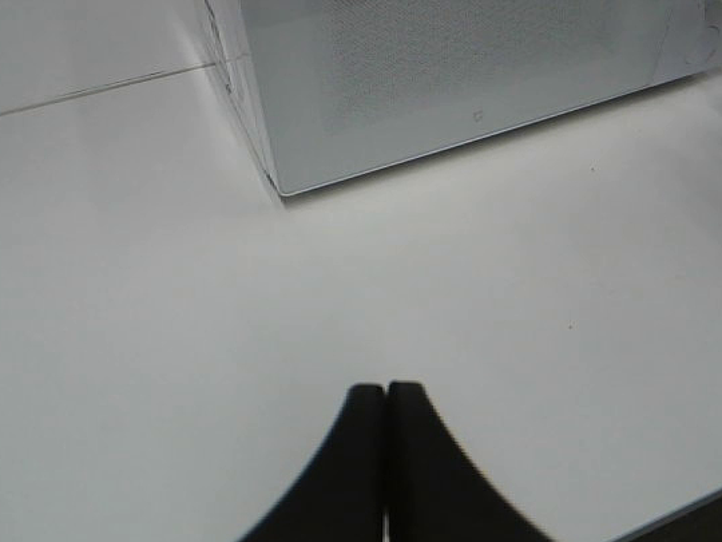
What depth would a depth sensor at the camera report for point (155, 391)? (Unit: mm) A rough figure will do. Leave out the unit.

418

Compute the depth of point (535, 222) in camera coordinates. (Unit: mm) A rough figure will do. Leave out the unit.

492

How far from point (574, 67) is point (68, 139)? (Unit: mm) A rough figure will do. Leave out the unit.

437

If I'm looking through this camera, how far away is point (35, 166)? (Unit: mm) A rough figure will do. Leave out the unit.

574

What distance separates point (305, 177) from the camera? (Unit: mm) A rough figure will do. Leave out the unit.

494

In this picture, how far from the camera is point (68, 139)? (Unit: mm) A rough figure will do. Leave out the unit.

596

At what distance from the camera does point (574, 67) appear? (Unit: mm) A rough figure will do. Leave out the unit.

519

